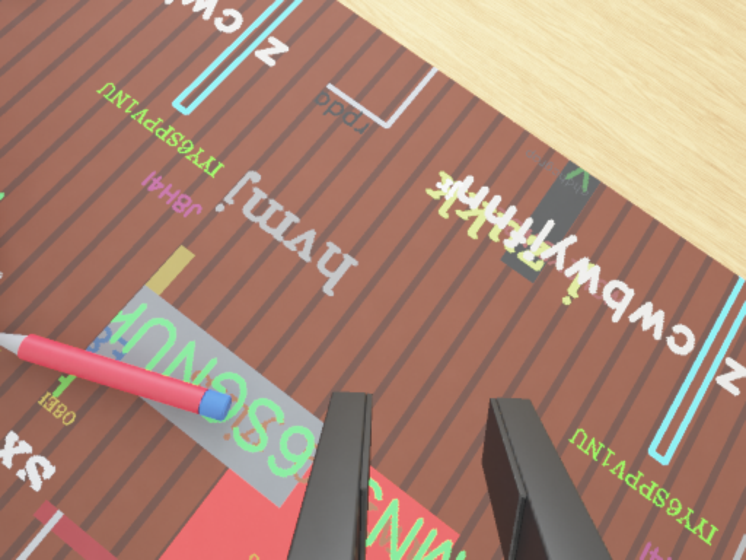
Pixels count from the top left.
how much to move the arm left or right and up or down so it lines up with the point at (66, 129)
18.9 centimetres left and 3.6 centimetres up.
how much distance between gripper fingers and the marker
My estimate: 19.5 centimetres.
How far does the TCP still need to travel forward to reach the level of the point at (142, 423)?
That'd be 11.9 centimetres.
